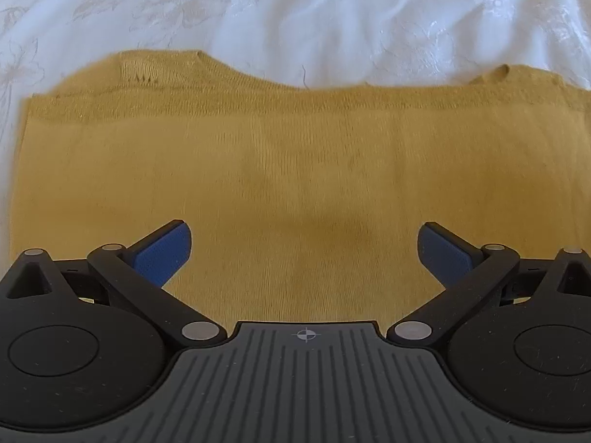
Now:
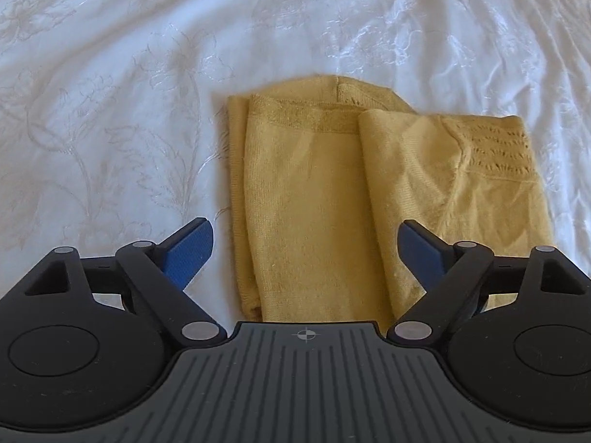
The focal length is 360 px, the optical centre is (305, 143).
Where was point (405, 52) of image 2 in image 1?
out of view
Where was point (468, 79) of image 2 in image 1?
[353, 12]
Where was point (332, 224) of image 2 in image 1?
[78, 231]
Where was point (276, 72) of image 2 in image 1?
[75, 63]
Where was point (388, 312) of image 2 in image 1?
hidden
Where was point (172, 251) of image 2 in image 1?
on the gripper
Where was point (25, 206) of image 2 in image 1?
out of view
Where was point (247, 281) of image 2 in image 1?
hidden
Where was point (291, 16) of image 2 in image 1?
out of view
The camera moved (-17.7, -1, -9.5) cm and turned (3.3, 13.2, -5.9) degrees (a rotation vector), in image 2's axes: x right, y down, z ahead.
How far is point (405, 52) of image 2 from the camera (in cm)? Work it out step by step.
Same point in image 1: out of view, so can't triangulate
Estimated depth ≈ 32.2 cm
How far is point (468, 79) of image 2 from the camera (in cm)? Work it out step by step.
Same point in image 1: (353, 12)
Lens distortion: too large to triangulate
Estimated depth ≈ 33.2 cm
